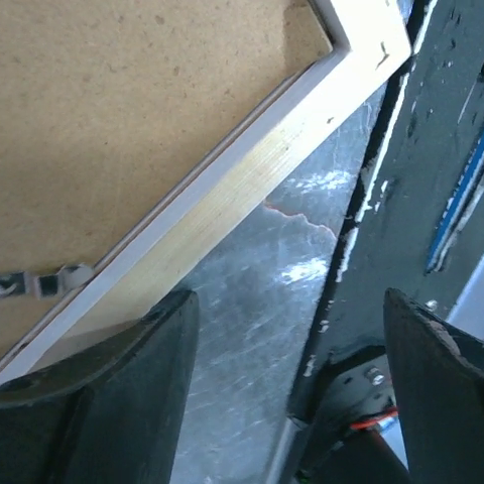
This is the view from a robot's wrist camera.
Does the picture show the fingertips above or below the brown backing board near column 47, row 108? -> Below
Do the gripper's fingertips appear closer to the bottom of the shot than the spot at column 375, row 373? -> No
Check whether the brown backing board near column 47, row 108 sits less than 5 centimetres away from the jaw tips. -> No
